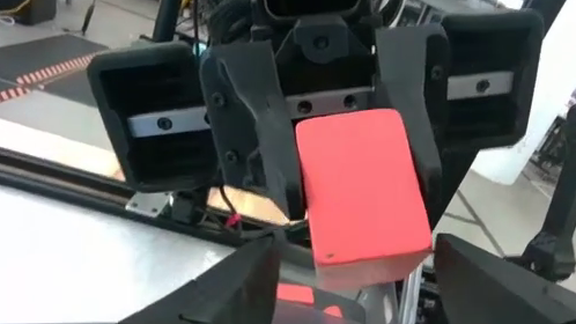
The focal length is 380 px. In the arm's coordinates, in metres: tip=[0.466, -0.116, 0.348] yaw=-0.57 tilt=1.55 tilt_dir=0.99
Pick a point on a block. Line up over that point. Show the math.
Block: pixel (363, 191)
Where the gripper would land: (359, 248)
Error right in the image ≈ -0.009 m
Error up in the image ≈ -0.010 m, ignoring height (the point only appears above the landing spot because of the viewpoint)
Image right, in the arm's axes = (cos(yaw), sin(yaw)) = (cos(-0.57), sin(-0.57)) = (0.842, -0.540)
Image up, in the arm's axes = (-sin(yaw), cos(yaw)) = (0.540, 0.842)
Move = error right × image right + error up × image up = -0.009 × (0.842, -0.540) + (-0.010) × (0.540, 0.842) = (-0.013, -0.004) m
Target = tip + move = (0.466, -0.116) + (-0.013, -0.004) = (0.453, -0.120) m
Distance to move = √((-0.013)² + (-0.004)²) = 0.014 m
Already lined up (within 0.02 m)? 0.014 < 0.02, so yes
